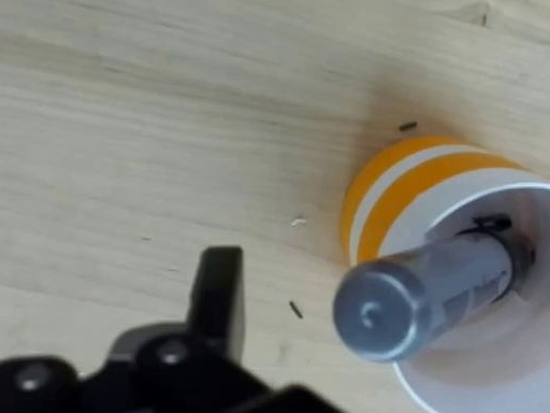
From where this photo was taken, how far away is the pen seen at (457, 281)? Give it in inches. Around 6.9 inches
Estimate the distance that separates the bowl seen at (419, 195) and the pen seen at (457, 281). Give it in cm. Around 5.2 centimetres
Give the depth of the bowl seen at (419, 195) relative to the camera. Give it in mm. Around 224 millimetres
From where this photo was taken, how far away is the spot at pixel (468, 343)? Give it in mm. Around 265 millimetres
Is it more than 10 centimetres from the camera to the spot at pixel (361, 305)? Yep
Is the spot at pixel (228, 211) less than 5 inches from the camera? Nope
